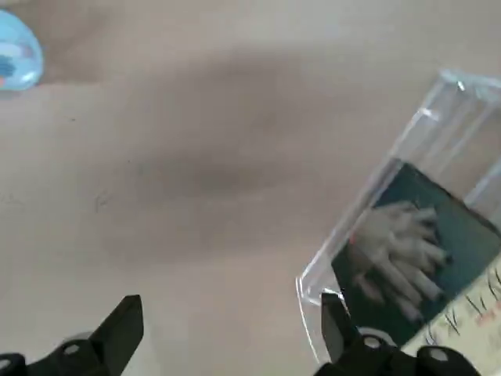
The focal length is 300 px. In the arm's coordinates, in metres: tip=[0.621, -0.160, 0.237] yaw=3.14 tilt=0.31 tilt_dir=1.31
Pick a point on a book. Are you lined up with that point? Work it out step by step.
Book: pixel (411, 254)
Spot straight below the gripper: (260, 158)
Gap right in the picture ≈ 0.150 m
Gap up in the picture ≈ -0.062 m
Picture right, in the arm's axes = (cos(yaw), sin(yaw)) = (cos(3.14), sin(3.14)) = (-1.000, 0.002)
Picture up, in the arm's axes = (-sin(yaw), cos(yaw)) = (-0.002, -1.000)
Move = gap right × picture right + gap up × picture up = 0.150 × (-1.000, 0.002) + (-0.062) × (-0.002, -1.000) = (-0.150, 0.062) m
Goal = tip + move = (0.621, -0.160) + (-0.150, 0.062) = (0.471, -0.098) m
Length of the move = √((-0.150)² + 0.062²) = 0.162 m
Lined up (within 0.02 m)? 0.162 ≥ 0.02, so no
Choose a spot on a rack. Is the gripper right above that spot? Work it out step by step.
Rack: pixel (442, 117)
Spot straight below the gripper: (260, 158)
Gap right in the picture ≈ 0.198 m
Gap up in the picture ≈ 0.051 m
Picture right, in the arm's axes = (cos(yaw), sin(yaw)) = (cos(3.14), sin(3.14)) = (-1.000, 0.002)
Picture up, in the arm's axes = (-sin(yaw), cos(yaw)) = (-0.002, -1.000)
Move = gap right × picture right + gap up × picture up = 0.198 × (-1.000, 0.002) + 0.051 × (-0.002, -1.000) = (-0.198, -0.051) m
Goal = tip + move = (0.621, -0.160) + (-0.198, -0.051) = (0.423, -0.211) m
Length of the move = √((-0.198)² + (-0.051)²) = 0.204 m
Lined up (within 0.02 m)? 0.204 ≥ 0.02, so no
